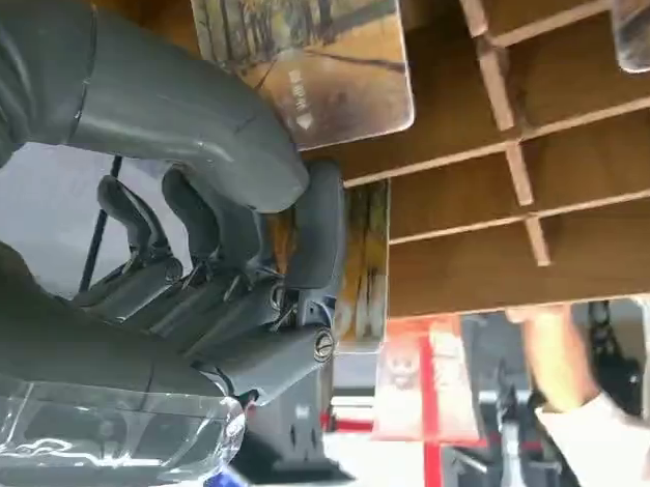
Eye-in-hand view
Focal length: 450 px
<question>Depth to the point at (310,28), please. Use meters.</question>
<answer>0.106 meters</answer>
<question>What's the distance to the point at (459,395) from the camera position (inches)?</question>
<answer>14.1 inches</answer>
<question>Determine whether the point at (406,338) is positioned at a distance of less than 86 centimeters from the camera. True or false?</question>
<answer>true</answer>
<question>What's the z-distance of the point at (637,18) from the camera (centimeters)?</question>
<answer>9.0 centimeters</answer>
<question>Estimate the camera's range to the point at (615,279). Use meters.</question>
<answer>0.142 meters</answer>
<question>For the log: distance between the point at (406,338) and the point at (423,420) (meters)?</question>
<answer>0.066 meters</answer>
